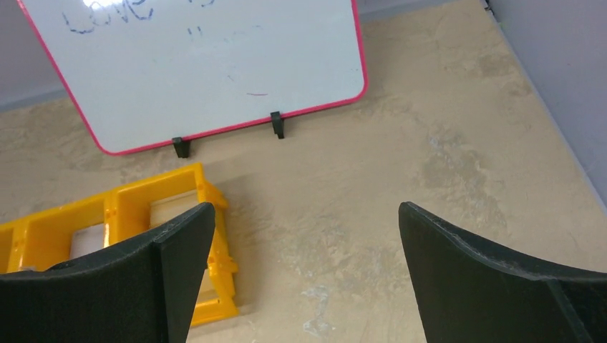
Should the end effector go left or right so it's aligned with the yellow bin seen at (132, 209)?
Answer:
Left.
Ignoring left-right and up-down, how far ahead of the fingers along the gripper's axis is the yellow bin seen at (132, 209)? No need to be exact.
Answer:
13 cm.
